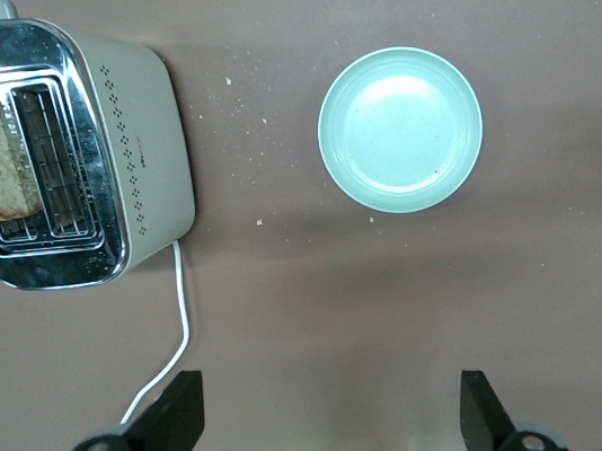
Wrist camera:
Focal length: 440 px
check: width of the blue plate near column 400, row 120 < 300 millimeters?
Yes
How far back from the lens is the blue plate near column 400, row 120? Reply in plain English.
Looks like 542 millimeters.
